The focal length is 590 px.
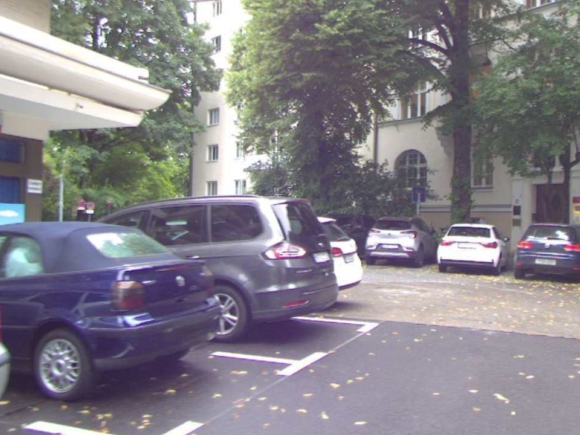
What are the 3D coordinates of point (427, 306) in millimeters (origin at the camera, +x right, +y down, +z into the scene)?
(2269, 1400, 9809)

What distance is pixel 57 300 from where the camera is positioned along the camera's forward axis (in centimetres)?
481

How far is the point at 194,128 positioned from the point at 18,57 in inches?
1279

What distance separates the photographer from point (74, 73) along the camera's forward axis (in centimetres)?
974

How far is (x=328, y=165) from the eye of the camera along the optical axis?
30.4 m

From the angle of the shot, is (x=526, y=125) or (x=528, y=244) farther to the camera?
(x=526, y=125)

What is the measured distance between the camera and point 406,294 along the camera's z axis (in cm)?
1098

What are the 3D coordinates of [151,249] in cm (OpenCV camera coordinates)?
(-136, 31, 584)

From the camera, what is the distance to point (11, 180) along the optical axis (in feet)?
36.0

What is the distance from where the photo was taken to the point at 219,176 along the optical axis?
45.8 m

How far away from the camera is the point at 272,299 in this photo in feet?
22.6

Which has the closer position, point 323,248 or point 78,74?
point 323,248

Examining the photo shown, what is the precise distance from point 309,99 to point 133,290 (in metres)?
20.9

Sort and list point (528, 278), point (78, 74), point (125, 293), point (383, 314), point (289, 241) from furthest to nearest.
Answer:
point (528, 278) > point (78, 74) > point (383, 314) > point (289, 241) > point (125, 293)

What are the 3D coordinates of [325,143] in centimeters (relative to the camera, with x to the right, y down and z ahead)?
(164, -325, 2722)

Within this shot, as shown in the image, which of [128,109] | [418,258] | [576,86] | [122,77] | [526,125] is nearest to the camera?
[122,77]

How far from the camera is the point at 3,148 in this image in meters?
10.8

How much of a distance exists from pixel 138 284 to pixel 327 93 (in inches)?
730

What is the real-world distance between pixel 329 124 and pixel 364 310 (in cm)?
2321

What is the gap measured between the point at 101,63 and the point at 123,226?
610 centimetres

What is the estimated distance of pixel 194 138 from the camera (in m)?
48.7

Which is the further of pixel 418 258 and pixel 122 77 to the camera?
pixel 418 258

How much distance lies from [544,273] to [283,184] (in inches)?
627
